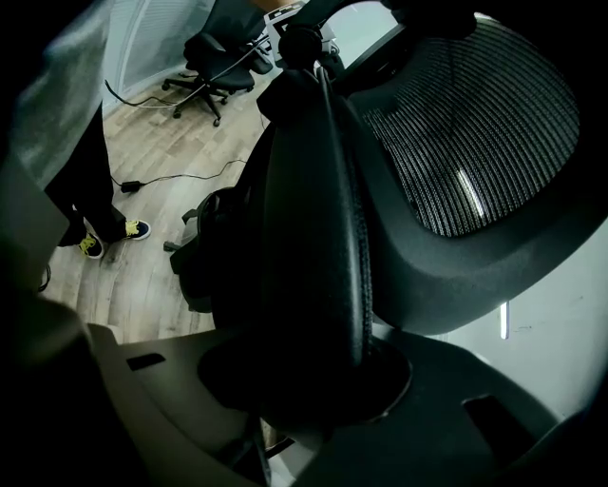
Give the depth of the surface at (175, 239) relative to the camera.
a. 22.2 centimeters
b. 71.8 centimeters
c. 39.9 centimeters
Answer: b
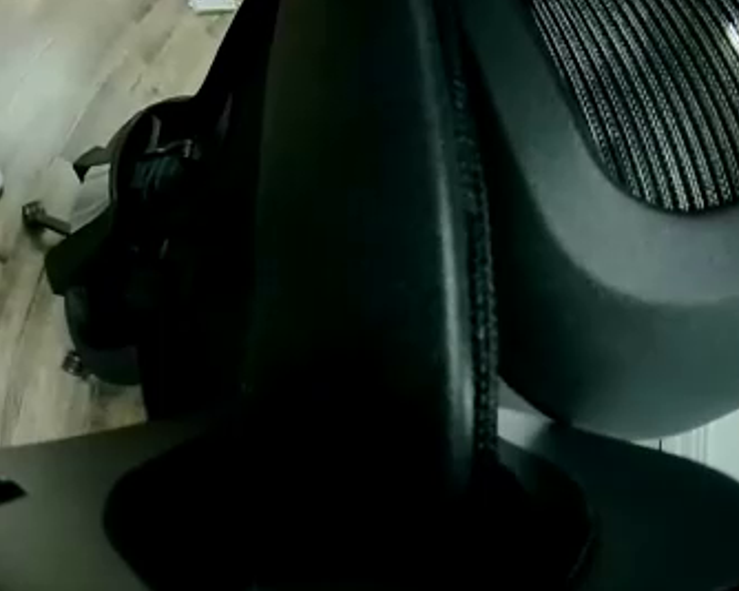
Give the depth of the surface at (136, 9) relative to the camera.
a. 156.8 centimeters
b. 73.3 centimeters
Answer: b
